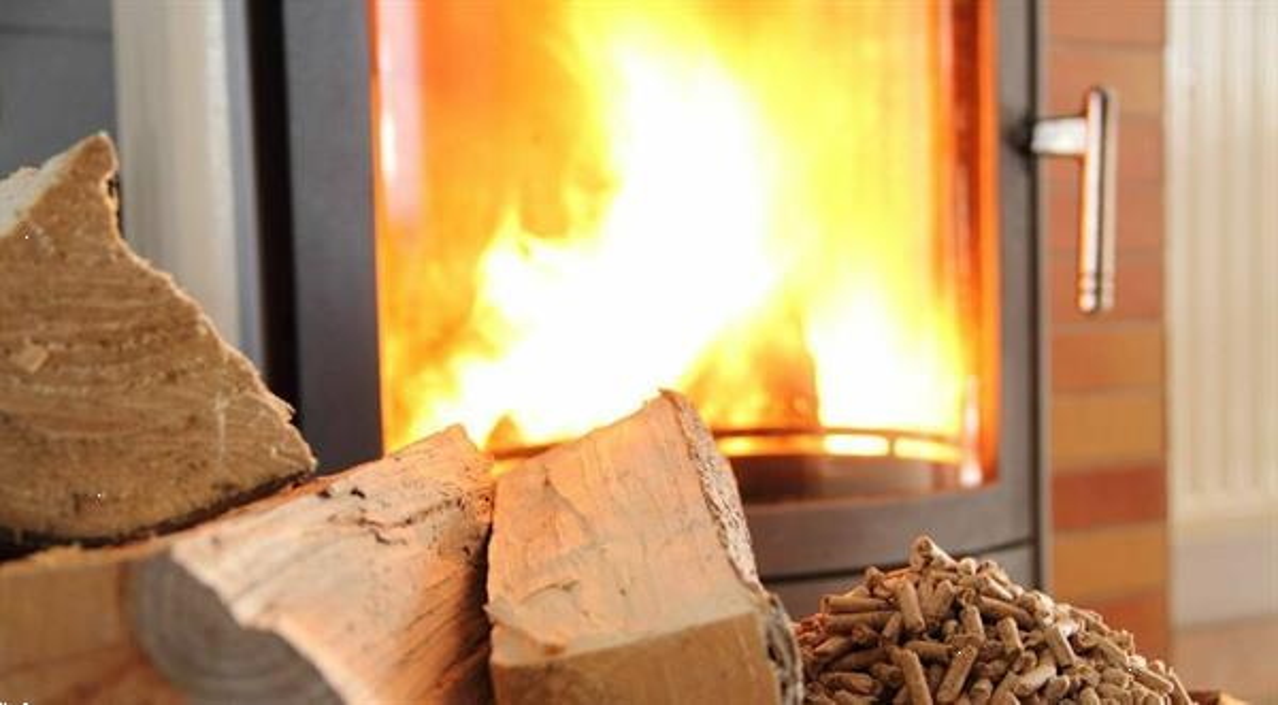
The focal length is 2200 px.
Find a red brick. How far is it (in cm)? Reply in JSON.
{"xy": [1108, 73], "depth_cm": 183.8}
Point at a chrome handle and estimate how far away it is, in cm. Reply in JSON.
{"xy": [1091, 188], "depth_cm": 155.9}
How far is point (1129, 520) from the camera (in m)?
1.880
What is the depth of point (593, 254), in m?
1.476
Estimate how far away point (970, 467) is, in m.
1.580
